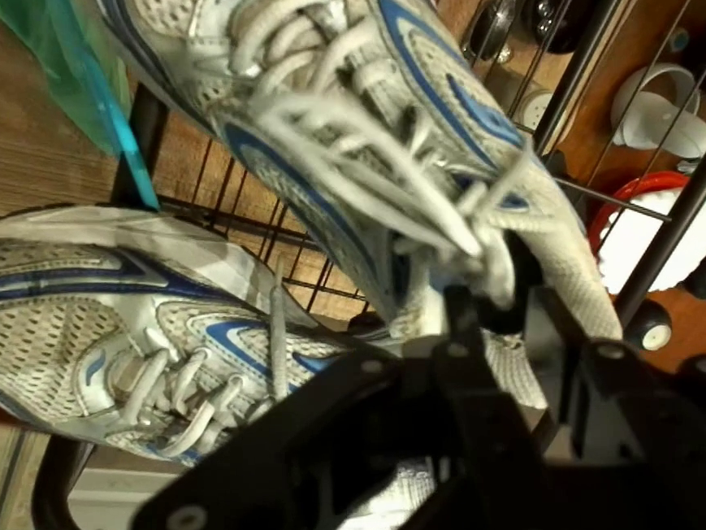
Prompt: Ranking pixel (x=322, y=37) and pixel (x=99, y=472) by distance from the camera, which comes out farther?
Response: Pixel (x=99, y=472) sits farther back.

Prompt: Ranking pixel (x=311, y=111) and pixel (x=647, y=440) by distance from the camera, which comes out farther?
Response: Pixel (x=311, y=111) sits farther back.

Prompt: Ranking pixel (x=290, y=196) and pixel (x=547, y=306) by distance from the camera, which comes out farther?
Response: Pixel (x=290, y=196) sits farther back.

